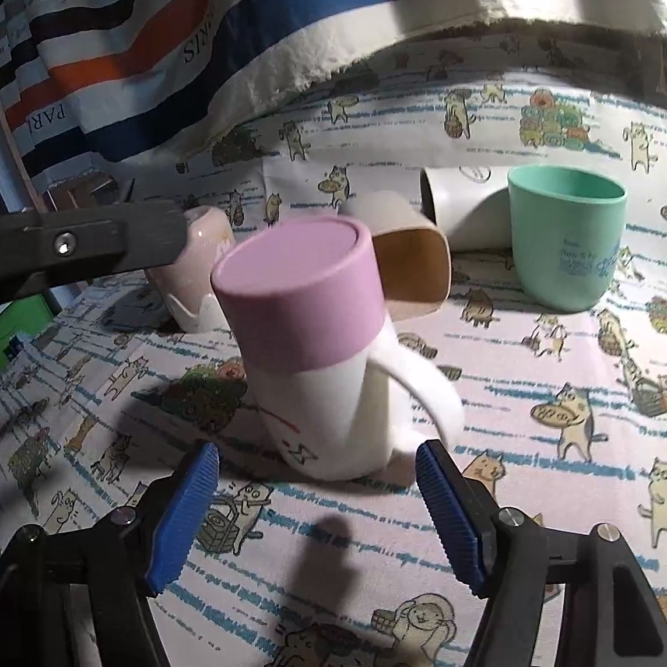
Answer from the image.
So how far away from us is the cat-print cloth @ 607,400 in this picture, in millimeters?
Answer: 152 mm
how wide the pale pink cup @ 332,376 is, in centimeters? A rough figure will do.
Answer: 6 cm
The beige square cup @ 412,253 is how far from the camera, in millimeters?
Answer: 265 mm
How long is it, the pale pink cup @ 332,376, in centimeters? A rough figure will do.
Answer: 12 cm
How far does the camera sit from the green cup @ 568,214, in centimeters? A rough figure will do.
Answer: 16 cm
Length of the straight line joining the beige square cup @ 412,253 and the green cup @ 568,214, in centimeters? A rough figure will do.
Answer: 13 cm
